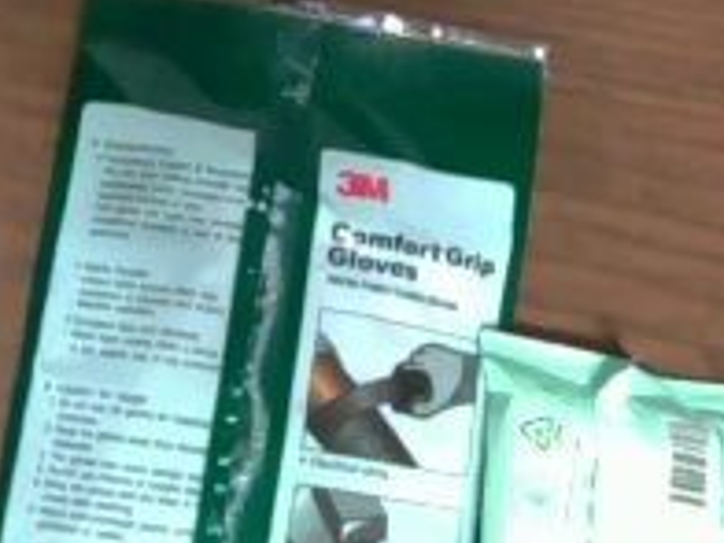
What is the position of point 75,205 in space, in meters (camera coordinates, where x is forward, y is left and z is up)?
(0.332, 0.081, 0.019)

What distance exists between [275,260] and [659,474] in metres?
0.120

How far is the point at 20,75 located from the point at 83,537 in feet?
0.434

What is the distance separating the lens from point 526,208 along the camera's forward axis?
0.362 m

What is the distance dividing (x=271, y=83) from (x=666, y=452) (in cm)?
15.2

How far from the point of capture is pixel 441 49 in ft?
1.195

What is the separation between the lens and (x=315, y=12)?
35.8cm

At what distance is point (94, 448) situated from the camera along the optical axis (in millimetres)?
317

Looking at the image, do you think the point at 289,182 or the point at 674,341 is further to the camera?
the point at 674,341

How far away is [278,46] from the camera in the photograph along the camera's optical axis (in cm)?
35.3

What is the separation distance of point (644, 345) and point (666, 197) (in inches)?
1.83

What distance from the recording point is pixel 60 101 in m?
0.344

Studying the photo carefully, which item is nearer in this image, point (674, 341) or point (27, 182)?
point (27, 182)

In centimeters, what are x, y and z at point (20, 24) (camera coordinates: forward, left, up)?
(34.5, 10.1, 7.3)

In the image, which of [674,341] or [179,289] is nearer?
[179,289]

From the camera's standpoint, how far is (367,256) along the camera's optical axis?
0.343 meters

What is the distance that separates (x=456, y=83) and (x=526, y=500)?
12.3 centimetres

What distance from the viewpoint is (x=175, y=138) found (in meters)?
0.340

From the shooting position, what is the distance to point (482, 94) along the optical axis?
363 millimetres

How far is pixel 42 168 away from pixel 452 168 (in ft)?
0.392

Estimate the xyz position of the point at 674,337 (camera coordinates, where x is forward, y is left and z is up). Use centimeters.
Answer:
(36.8, -9.2, -1.9)
